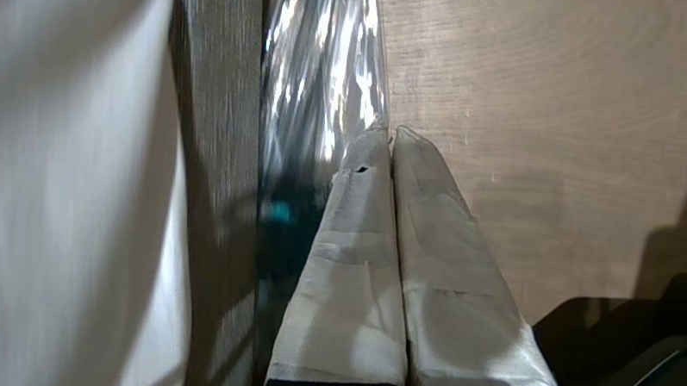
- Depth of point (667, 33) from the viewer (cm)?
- About 54.3cm
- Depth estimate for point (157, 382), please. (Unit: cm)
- About 21.6cm
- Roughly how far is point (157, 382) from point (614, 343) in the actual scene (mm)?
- About 519mm
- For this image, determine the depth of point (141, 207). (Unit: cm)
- About 19.6cm
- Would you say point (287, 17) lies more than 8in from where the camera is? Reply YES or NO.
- YES
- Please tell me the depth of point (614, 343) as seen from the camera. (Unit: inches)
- About 23.3in
